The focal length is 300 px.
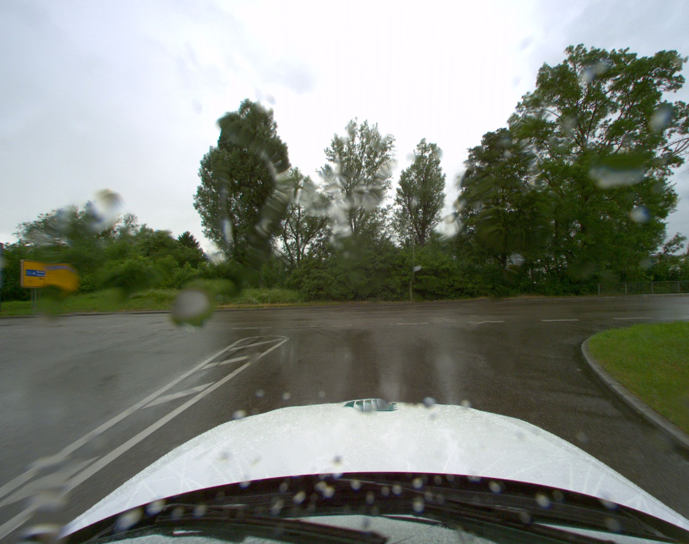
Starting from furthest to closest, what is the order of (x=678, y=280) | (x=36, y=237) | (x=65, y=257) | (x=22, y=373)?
(x=36, y=237)
(x=65, y=257)
(x=678, y=280)
(x=22, y=373)

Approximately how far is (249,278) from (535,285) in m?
29.0

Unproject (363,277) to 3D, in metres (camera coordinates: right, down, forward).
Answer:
(1.61, 0.48, 25.12)

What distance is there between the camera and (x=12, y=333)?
43.0 feet

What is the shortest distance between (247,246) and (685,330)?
114 feet

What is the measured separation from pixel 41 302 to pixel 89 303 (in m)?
3.32

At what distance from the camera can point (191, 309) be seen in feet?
78.0

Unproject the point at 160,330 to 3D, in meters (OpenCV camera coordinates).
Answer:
(-6.77, 2.17, 11.78)

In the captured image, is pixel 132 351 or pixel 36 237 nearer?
pixel 132 351

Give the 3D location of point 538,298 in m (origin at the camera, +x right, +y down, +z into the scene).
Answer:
(14.56, 1.94, 21.68)

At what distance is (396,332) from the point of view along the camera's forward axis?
31.1 feet

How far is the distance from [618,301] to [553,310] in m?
8.31

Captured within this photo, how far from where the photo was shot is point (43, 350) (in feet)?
28.1

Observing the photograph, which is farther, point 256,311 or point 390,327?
point 256,311

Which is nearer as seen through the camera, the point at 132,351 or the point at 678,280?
the point at 132,351

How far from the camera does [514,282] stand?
2524 centimetres

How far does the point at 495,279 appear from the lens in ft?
83.5

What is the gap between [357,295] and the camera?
24.2 metres

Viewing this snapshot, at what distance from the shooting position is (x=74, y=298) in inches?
1153

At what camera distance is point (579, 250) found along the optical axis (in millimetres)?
24590

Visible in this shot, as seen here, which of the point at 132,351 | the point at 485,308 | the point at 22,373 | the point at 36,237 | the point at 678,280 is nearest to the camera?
the point at 22,373

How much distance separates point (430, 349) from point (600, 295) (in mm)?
22788

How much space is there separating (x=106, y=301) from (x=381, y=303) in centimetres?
2234
